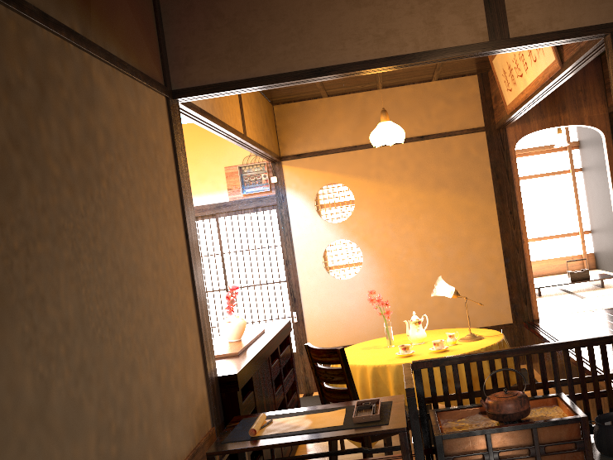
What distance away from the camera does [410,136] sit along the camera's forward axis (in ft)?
24.8

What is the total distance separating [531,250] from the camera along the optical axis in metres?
15.6

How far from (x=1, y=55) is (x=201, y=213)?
18.6 ft

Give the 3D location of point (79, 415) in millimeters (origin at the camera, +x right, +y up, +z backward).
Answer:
(-697, -571, -2305)

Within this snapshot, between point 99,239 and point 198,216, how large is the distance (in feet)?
17.1

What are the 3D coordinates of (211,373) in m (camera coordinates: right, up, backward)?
(-0.49, -0.74, -3.82)

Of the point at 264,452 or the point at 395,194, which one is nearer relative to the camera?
the point at 264,452

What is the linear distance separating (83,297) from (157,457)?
0.83 metres

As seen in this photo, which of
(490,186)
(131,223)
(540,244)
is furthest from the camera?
(540,244)

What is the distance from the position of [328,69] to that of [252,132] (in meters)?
2.52

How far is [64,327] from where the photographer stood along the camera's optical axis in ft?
7.53

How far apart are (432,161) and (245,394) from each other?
395 centimetres

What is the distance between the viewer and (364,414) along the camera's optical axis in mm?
3387

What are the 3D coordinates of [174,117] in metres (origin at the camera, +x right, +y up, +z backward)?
(-0.68, 0.58, -3.81)

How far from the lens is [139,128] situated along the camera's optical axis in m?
3.28

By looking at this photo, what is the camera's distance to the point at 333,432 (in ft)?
10.6

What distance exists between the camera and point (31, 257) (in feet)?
7.06

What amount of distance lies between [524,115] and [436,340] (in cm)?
325

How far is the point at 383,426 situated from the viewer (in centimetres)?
319

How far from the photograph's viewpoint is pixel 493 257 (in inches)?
294

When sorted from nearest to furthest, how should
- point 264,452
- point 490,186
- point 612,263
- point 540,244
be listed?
point 264,452
point 490,186
point 612,263
point 540,244

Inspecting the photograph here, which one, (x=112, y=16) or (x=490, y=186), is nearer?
(x=112, y=16)
